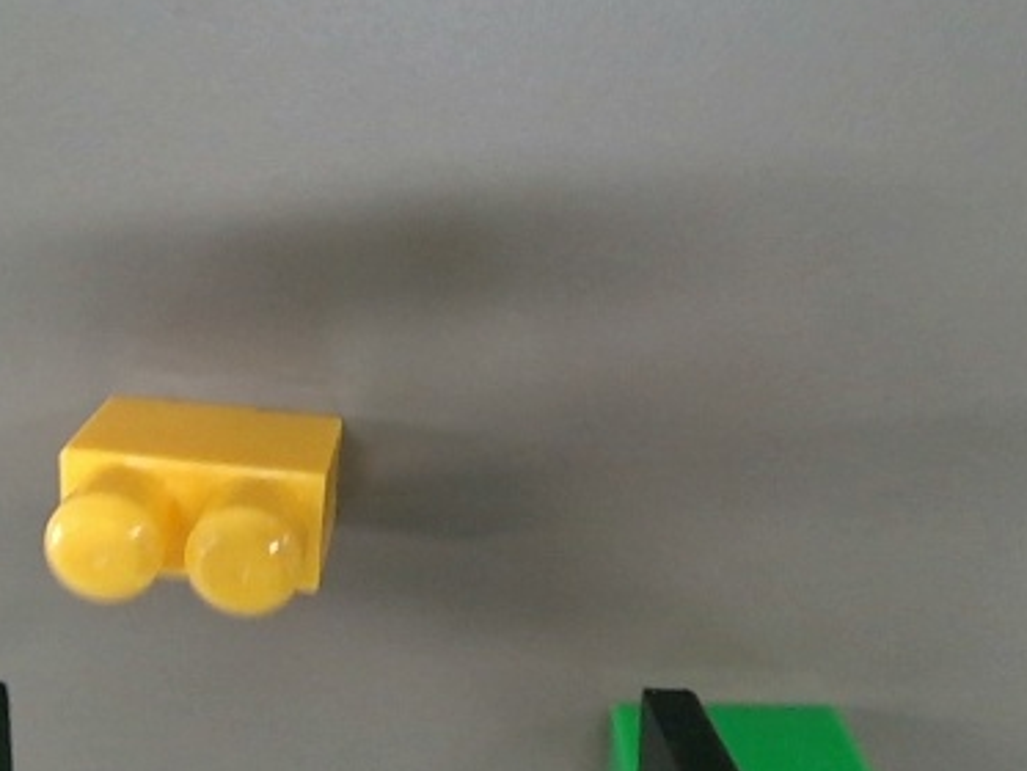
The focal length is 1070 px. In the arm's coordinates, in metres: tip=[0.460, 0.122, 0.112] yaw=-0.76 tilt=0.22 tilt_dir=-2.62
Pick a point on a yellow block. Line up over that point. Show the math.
Yellow block: at (202, 491)
Going straight down, the gripper lands at: (385, 414)
Error right in the picture: about -0.039 m
Error up in the picture: about -0.003 m
Picture right, in the arm's axes = (cos(yaw), sin(yaw)) = (cos(-0.76), sin(-0.76)) = (0.725, -0.689)
Picture up, in the arm's axes = (-sin(yaw), cos(yaw)) = (0.689, 0.725)
Move = error right * picture right + error up * picture up = -0.039 * (0.725, -0.689) + (-0.003) * (0.689, 0.725) = (-0.030, 0.025) m
Goal = tip + move = (0.460, 0.122) + (-0.030, 0.025) = (0.430, 0.147) m
Length of the move = sqrt((-0.030)^2 + 0.025^2) = 0.039 m
Lined up already (within 0.02 m)? 0.039 >= 0.02, so no
